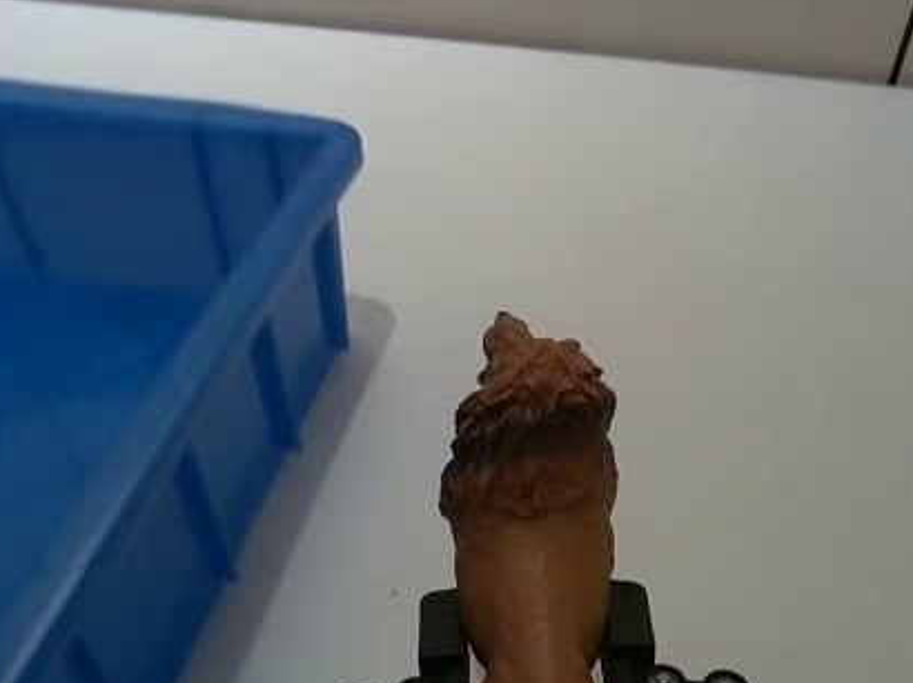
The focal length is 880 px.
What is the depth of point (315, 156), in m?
0.249
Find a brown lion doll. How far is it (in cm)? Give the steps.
Pixel: (531, 503)
Edge pixels: (454, 555), (612, 562)
Span in pixels = √((612 − 454)² + (562 − 555)²) = 158 px
Actual span ≈ 2.9 cm
Distance = focal length × actual span / span in pixels = 880 × 2.9 / 158 = 16.2 cm
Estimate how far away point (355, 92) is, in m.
0.436
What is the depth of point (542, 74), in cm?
45.5
